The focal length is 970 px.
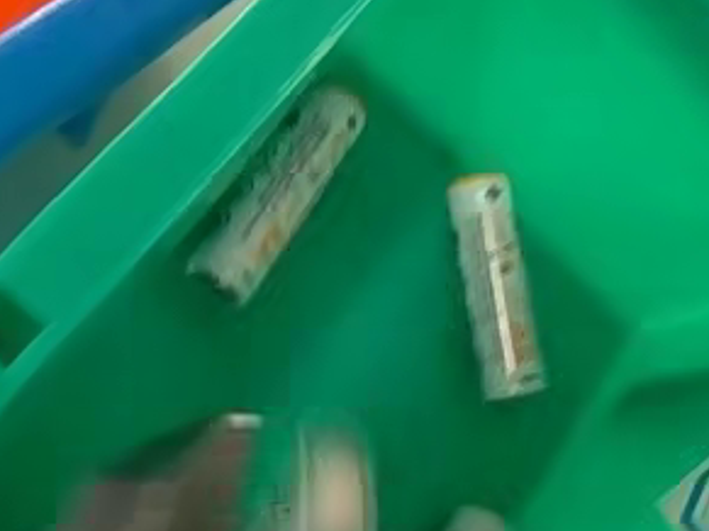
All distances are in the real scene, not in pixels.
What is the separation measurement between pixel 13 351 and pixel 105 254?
0.048ft

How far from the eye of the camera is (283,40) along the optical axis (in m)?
0.123

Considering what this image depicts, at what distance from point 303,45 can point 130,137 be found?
0.088 feet

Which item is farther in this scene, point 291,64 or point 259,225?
point 259,225

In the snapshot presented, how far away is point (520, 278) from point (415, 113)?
0.044 meters

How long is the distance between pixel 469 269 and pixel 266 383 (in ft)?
0.176

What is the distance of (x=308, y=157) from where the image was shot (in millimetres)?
192

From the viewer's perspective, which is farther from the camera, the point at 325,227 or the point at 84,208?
the point at 325,227

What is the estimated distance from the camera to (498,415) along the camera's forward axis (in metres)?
0.218

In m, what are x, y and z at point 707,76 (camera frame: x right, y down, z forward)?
(0.060, -0.032, 0.167)

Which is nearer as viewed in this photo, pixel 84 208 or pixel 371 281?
pixel 84 208

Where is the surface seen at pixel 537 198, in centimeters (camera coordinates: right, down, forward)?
(4.2, -1.5, 22.4)

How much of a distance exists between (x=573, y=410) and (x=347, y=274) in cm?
6.5

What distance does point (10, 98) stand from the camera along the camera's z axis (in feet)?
0.377

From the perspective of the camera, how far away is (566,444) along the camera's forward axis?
22.2 centimetres

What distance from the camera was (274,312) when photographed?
19.9cm

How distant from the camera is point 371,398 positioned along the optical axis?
8.08 inches

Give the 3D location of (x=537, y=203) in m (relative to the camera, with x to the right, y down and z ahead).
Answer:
(0.042, -0.014, 0.225)

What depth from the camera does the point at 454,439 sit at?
0.695ft

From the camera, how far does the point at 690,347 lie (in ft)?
0.706
